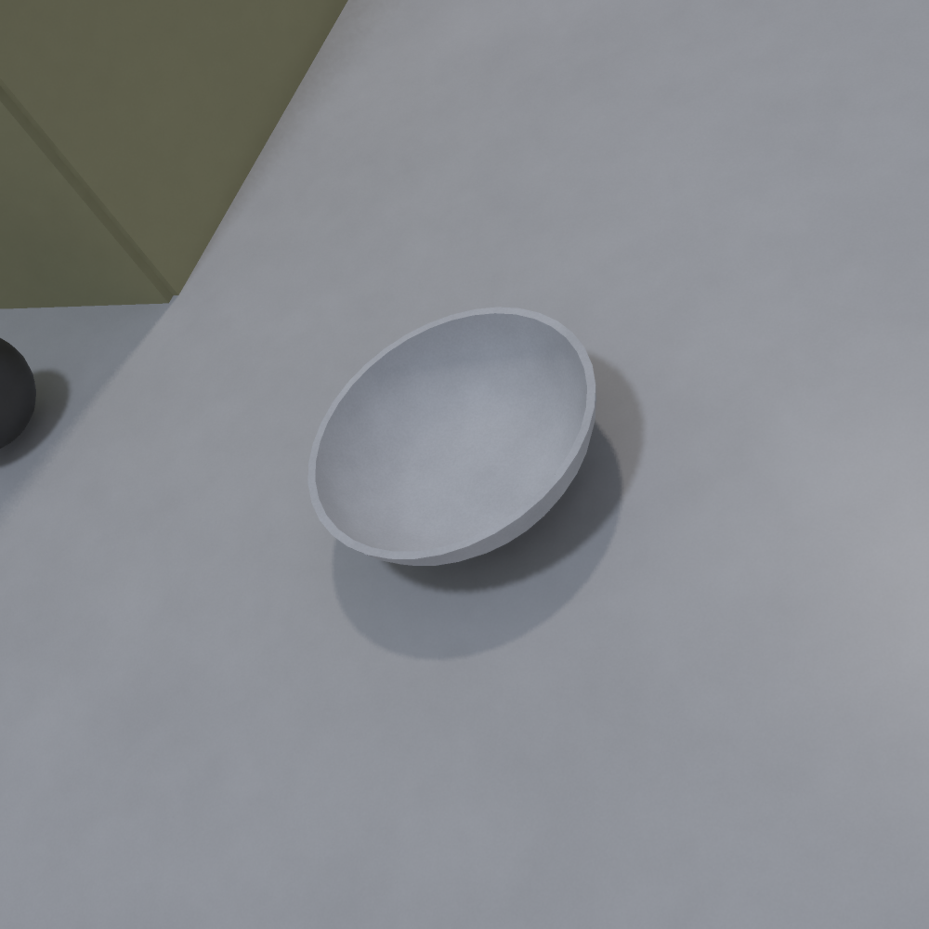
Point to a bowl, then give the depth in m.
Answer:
(454, 438), 0.516 m

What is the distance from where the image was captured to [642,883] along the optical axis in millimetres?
385

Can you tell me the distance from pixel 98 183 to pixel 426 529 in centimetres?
24.1

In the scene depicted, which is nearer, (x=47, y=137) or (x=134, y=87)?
(x=47, y=137)

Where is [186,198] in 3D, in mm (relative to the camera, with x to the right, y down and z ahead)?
(-133, -127, 659)

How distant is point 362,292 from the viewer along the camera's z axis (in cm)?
60.0

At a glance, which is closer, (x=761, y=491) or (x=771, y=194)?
(x=761, y=491)

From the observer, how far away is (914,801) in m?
0.368

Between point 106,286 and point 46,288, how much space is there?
4.1cm

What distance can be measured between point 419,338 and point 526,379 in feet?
0.143

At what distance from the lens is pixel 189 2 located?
2.153 feet

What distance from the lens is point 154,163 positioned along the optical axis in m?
0.641

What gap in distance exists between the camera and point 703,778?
397mm

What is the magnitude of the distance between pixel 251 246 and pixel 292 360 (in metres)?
0.092

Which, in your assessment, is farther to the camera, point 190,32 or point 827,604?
point 190,32

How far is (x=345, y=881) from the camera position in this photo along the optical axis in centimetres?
42.6

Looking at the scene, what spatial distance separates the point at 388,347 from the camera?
1.704 ft

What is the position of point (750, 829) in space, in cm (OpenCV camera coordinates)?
(7.9, 10.1, 38.2)
